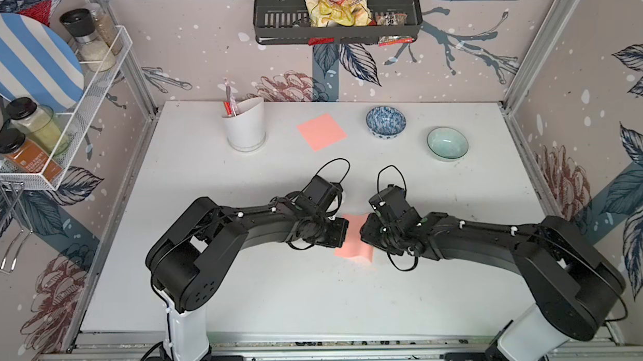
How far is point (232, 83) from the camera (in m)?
1.22
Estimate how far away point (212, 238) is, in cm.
55.1
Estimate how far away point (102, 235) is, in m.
1.01
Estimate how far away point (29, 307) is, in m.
0.76
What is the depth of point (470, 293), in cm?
90.5
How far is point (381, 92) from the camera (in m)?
1.26
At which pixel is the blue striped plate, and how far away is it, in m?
(43, 69), 0.752 m
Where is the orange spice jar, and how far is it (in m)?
(31, 156), 0.634 m
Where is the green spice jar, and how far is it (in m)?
(38, 124), 0.656 m
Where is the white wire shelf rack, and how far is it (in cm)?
(43, 160), 64.5 cm
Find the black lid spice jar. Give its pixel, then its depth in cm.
(97, 55), 84.9 cm
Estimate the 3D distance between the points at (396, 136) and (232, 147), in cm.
48.9
